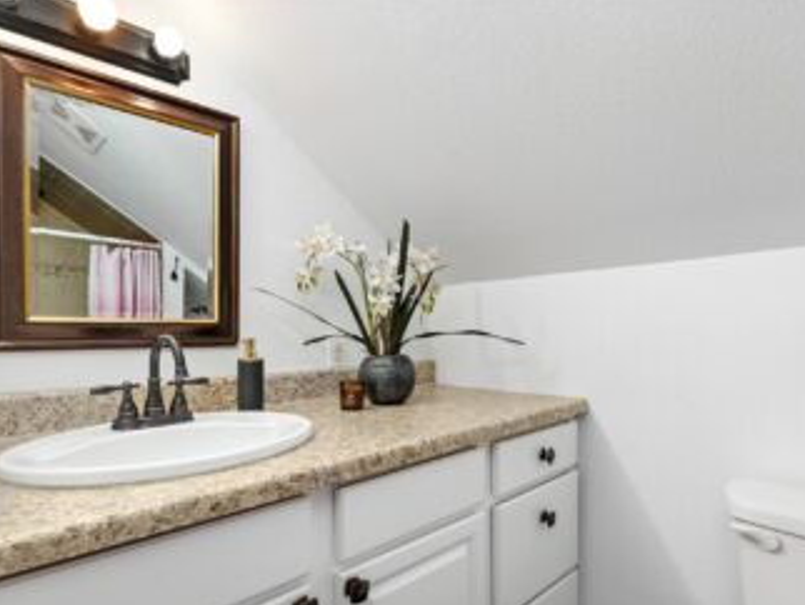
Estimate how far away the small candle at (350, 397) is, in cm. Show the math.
Edges: (352, 379), (352, 411)
Physical size ≈ 8.3 cm
Size in the image = 411 - 379 = 32 px
Focal length ≈ 440 px
Depth = focal length * physical size / size in the image = 440 * 8.3 / 32 = 114.1 cm
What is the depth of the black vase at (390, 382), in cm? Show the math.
Edges: (357, 375), (416, 375)
Physical size ≈ 16.6 cm
Size in the image = 416 - 357 = 59 px
Depth = focal length * physical size / size in the image = 440 * 16.6 / 59 = 123.8 cm
